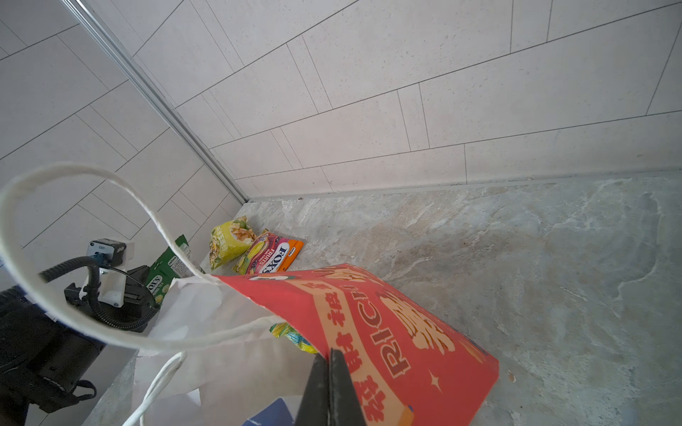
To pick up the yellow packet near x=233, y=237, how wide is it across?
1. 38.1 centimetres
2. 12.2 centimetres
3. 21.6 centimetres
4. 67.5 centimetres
2
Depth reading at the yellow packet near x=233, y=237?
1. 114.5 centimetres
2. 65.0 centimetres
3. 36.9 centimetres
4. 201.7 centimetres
2
